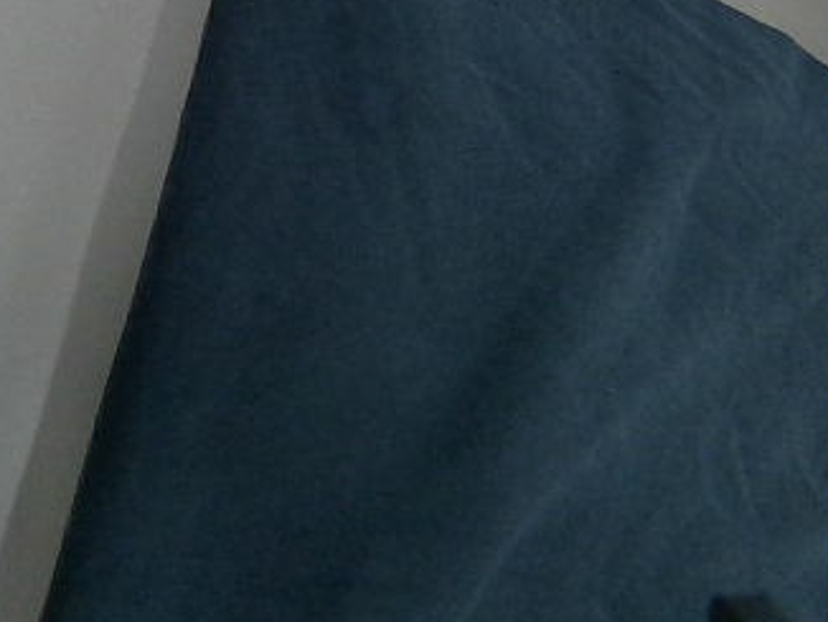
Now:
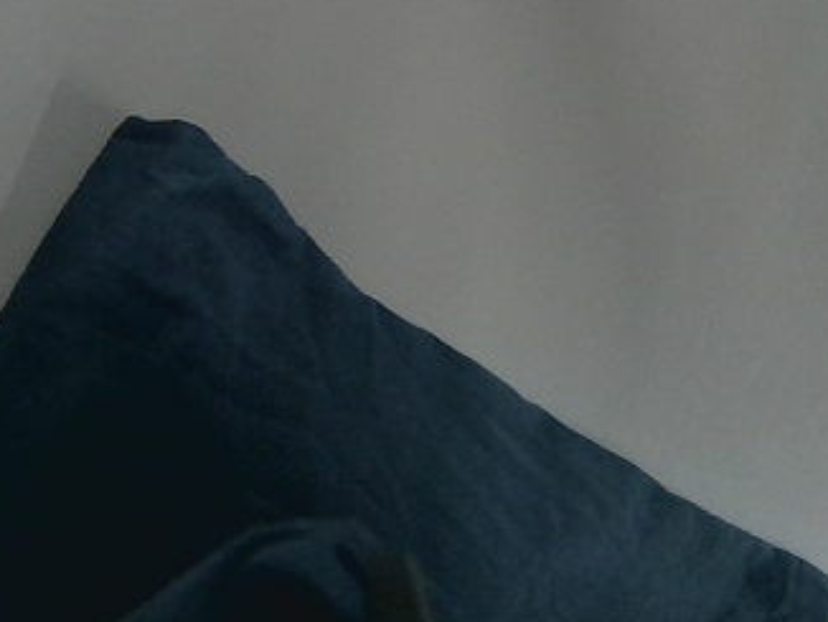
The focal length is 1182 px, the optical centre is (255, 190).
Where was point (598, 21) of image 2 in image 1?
out of view
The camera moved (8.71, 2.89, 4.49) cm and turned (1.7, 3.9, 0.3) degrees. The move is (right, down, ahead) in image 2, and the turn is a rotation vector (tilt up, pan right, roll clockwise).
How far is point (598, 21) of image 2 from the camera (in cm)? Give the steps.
Same point in image 1: out of view, so can't triangulate
Depth by eye: about 45.6 cm
